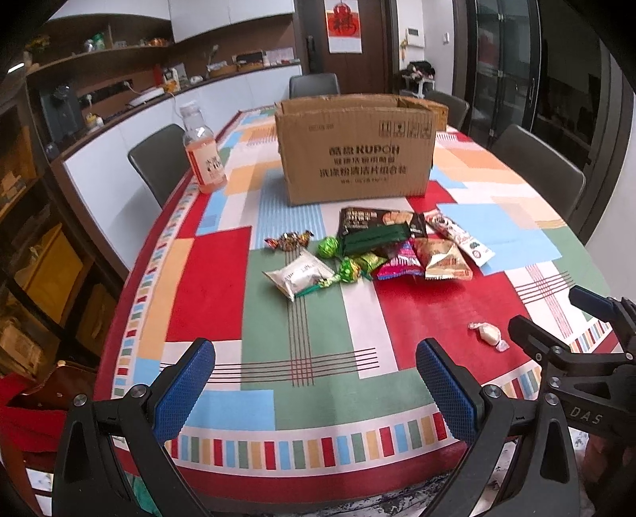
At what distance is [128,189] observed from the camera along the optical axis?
83.9 centimetres

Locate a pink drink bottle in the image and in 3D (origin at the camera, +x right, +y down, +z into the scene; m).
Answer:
(204,153), at (-0.212, -0.223, 0.393)

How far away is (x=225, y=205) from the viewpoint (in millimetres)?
410

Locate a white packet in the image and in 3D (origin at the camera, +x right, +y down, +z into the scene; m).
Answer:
[298,275], at (-0.017, 0.005, 0.255)

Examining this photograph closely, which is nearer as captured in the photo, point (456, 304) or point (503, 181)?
point (456, 304)

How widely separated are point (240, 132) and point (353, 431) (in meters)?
0.903

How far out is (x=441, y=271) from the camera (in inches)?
9.35

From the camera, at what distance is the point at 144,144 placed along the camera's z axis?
66.2cm

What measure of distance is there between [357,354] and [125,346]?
28.2 centimetres

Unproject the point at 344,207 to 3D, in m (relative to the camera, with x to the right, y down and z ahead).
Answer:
(0.045, -0.098, 0.371)

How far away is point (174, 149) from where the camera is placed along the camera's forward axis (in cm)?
79.1

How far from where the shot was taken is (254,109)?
1060mm

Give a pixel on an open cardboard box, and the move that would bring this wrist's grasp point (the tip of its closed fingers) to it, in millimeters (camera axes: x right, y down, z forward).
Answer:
(356, 149), offset (58, -203, 178)

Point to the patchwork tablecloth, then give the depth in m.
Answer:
(278,318), 0.252 m

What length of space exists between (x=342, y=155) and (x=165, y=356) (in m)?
0.341

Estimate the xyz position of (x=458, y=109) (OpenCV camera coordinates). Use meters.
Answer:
(0.564, -0.633, 0.678)

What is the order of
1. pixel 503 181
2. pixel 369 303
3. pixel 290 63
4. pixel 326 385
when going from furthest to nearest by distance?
pixel 290 63
pixel 503 181
pixel 369 303
pixel 326 385

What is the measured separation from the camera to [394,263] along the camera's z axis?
0.254 m

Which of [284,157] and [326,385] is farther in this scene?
[284,157]

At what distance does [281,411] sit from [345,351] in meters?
0.082

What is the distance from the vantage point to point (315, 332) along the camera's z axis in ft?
0.782
